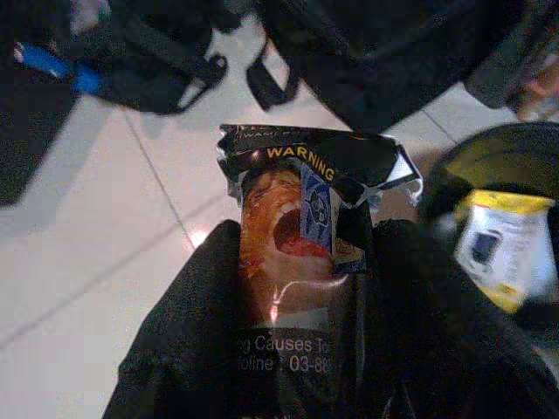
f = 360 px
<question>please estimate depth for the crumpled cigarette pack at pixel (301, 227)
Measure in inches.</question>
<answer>Looks like 3.2in.</answer>
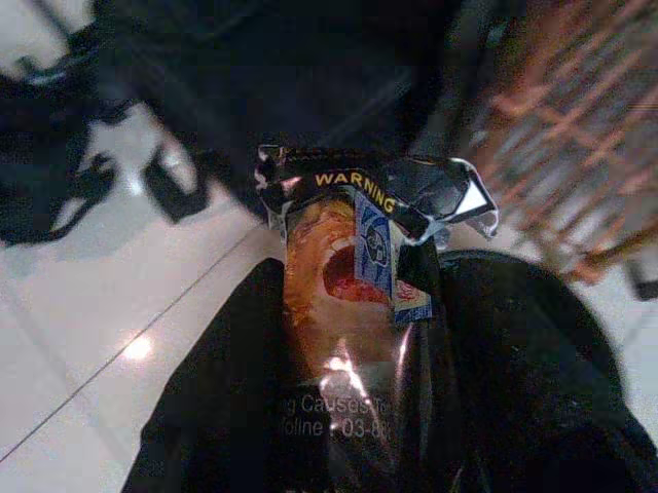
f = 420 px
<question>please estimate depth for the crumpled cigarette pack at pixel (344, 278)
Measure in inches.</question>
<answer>Looks like 3.3in.</answer>
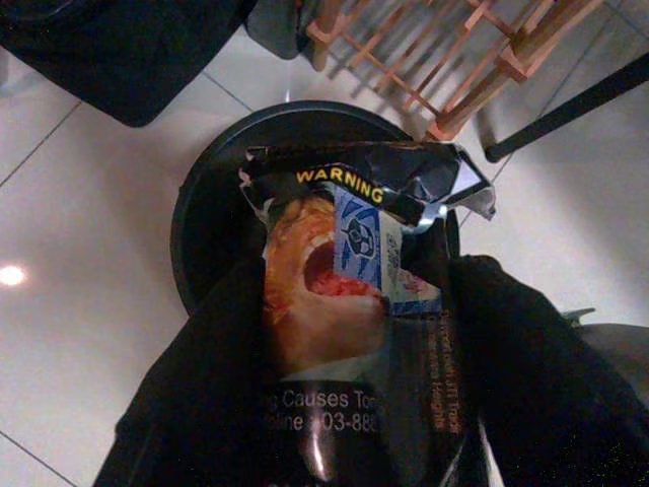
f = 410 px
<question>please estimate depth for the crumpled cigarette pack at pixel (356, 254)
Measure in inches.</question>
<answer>Looks like 3.6in.</answer>
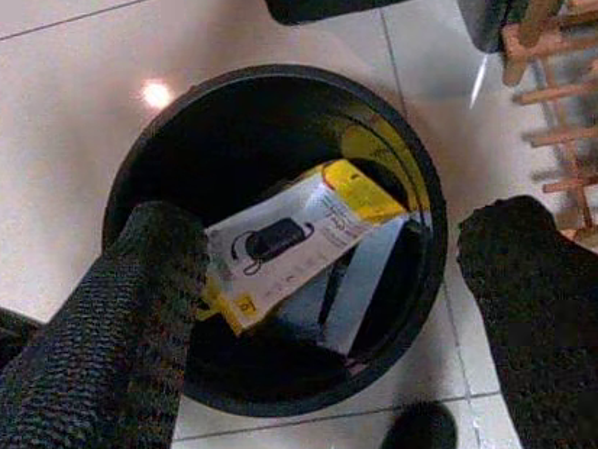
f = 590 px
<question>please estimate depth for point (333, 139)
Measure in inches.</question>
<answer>Looks like 20.9in.</answer>
